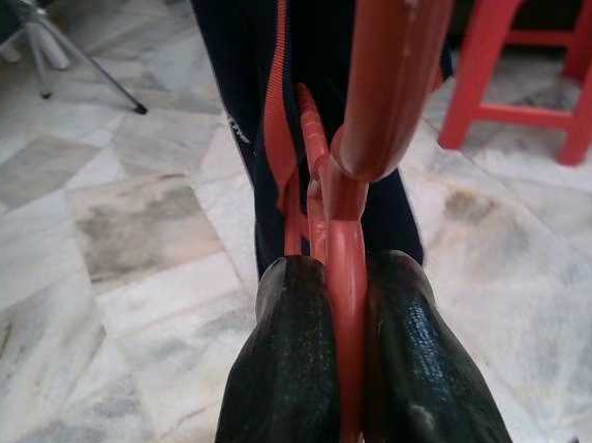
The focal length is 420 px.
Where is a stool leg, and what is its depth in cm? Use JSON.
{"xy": [491, 20], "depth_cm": 87.2}
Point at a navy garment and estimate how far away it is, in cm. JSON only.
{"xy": [229, 46], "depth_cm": 17.8}
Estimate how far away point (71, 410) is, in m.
0.846
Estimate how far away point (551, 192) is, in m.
1.016
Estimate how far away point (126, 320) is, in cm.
93.9
